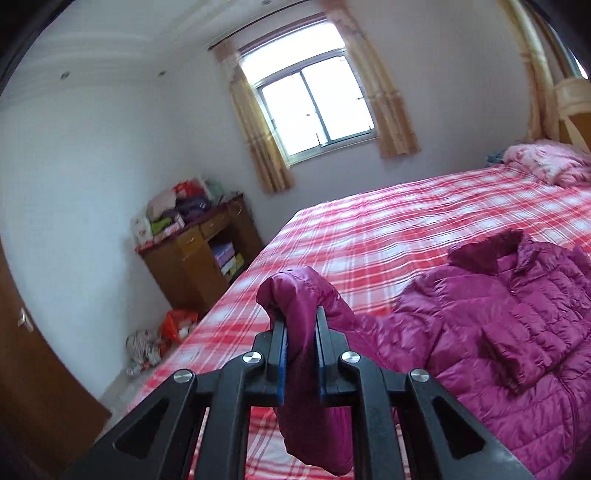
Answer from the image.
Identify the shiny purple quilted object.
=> It is a puffer jacket.
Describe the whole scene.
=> This is a tilted view of a bedroom with pale walls, a bright window with beige curtains, and a bed with a red and white plaid cover. A purple puffer jacket lies on the bed, with one sleeve between the jaws of a black gripper in the foreground. A wooden desk piled with assorted items stands against the far wall, and a brown door is at the left.
Distance of the cluttered wooden desk at 196,259 from the lens? I need it in centimeters. Just the number.
=> 168
Is the spot at 245,226 in excess of 500 cm from the lens? Reply YES or NO.
=> NO
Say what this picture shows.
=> A black two-fingered gripper is at a purple puffer jacket lying on a bed with a red and white plaid cover.
